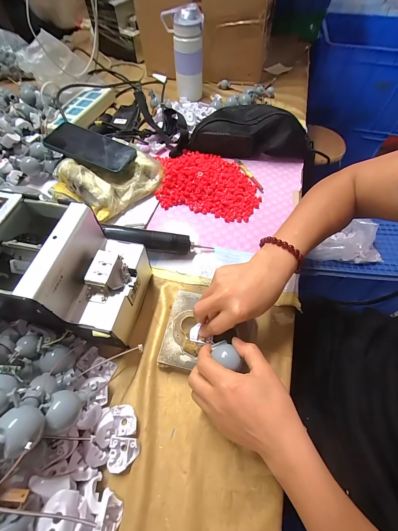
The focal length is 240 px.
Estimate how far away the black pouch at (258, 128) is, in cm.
54.3
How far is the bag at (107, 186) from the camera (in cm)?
46.8
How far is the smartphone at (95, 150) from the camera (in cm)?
46.7
